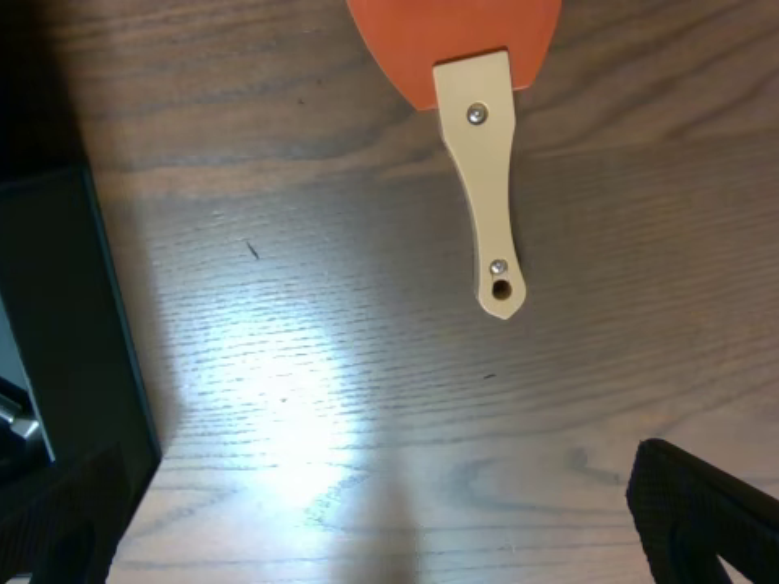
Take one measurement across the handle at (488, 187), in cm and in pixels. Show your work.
Physical size ≈ 12.7 cm
Opposite edges: (470, 58), (507, 319)
Apparent size = sqrt((507 - 470)^2 + (319 - 58)^2) = 264 px
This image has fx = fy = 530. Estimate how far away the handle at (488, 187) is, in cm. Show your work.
Distance = focal length * physical size / apparent size = 530 * 12.7 / 264 = 25.5 cm
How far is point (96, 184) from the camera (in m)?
0.262
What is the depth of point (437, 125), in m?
0.256
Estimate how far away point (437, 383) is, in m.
0.306
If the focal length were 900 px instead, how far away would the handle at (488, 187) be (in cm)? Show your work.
Distance = focal length * physical size / apparent size = 900 * 12.7 / 264 = 43.3 cm
